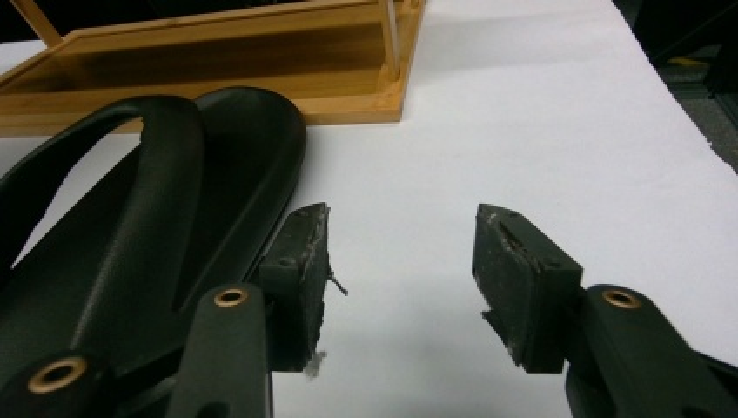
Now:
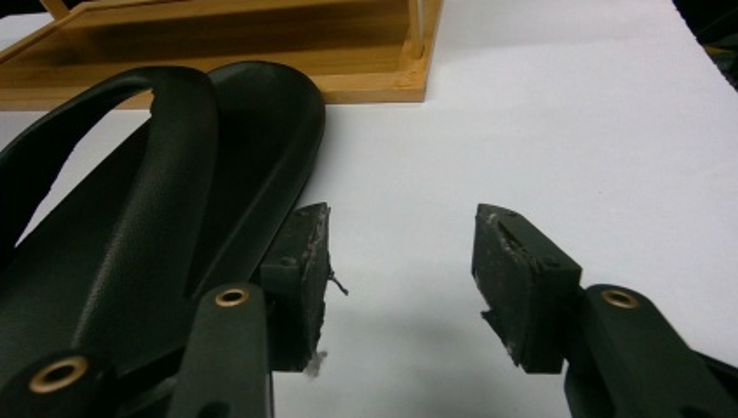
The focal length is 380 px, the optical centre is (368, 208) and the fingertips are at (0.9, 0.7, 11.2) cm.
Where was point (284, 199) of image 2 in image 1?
[267, 217]
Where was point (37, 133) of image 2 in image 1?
[34, 161]
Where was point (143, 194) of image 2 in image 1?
[134, 216]
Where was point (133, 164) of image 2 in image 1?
[124, 188]
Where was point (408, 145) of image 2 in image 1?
[385, 163]
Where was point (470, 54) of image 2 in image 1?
[444, 76]
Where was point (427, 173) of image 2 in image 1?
[403, 189]
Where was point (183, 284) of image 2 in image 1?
[172, 297]
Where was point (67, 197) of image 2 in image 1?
[60, 221]
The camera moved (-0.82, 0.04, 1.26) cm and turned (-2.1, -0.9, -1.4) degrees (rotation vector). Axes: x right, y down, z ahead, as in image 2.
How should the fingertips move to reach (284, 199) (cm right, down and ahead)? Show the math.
In image 1: (267, 217)
Lens distortion: small
With the camera's turn undone = (267, 217) rotated by (2.1, 0.9, 1.4) degrees = (273, 201)
Shift in x = 273 - 284 = -11 px
Pixels from centre = 273 - 368 = -95 px
Depth = (focal length × move right - pixels from centre × move ahead) / shift = (380 × (-0.82) - (-95) × 1.26) / (-11) = (-311.6 - (-119.7)) / (-11) = -191.9 / (-11) = 17.4 cm
Right of the camera = (x - centre x) × depth / focal length = (284 - 368) × 17.4 / 380 = -3.8 cm
Down from the camera = (y - centre y) × depth / focal length = (199 - 208) × 17.4 / 380 = -0.4 cm
From the fingertips = (right, down, depth) - fingertips = (-3.8, -0.4, 17.4) - (0.9, 0.7, 11.2) = (-4.7, -1.1, 6.2) cm
Would the fingertips close on that exact spot? no
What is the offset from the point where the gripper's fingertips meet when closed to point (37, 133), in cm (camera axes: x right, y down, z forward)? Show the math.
In image 1: (34, 161)
Lens distortion: small
With the camera's turn undone = (34, 161) rotated by (2.1, 0.9, 1.4) degrees = (44, 139)
Shift in x = 44 - 37 = 7 px, too small to triangulate
Estimated depth ≈ 15.8 cm
Right of the camera ≈ -13.9 cm
Down from the camera ≈ -3.2 cm
From the fingertips = (right, down, depth) - fingertips = (-13.9, -3.2, 15.8) - (0.9, 0.7, 11.2) = (-14.8, -3.9, 4.6) cm
Would the fingertips close on that exact spot? no
